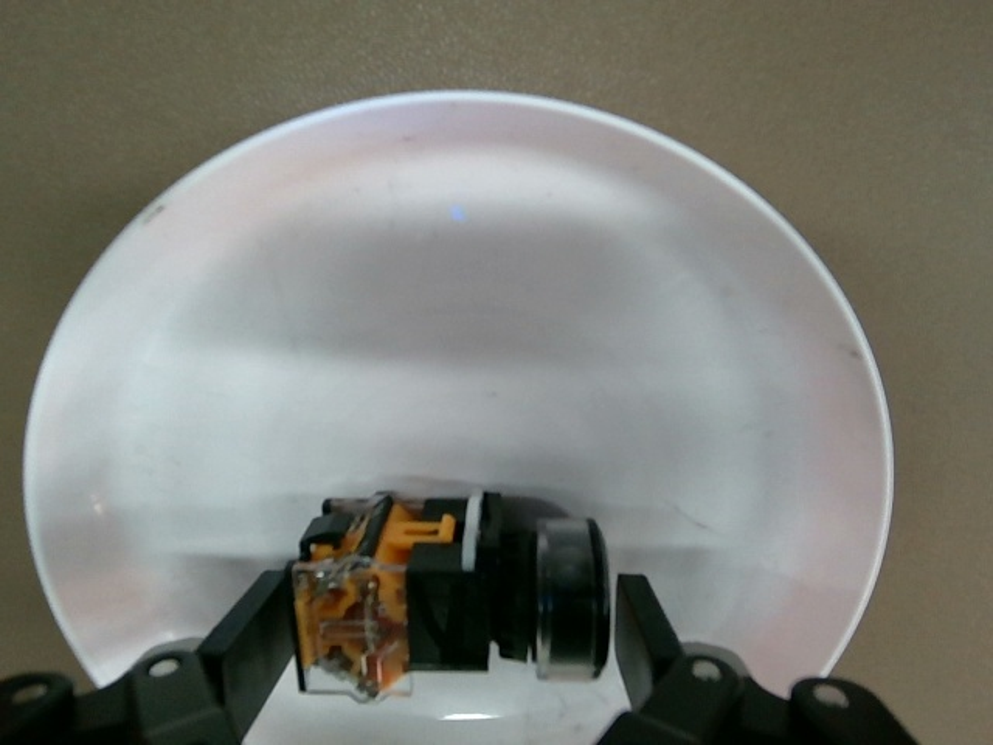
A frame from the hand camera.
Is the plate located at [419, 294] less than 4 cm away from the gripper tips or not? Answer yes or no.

no

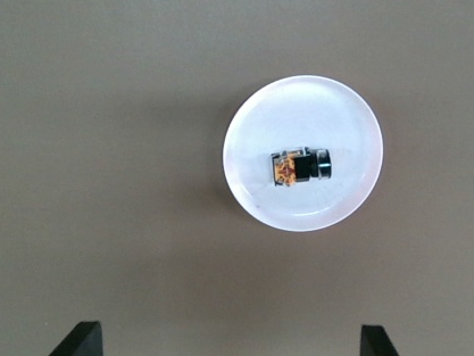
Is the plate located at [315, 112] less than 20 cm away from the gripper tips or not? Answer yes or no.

no

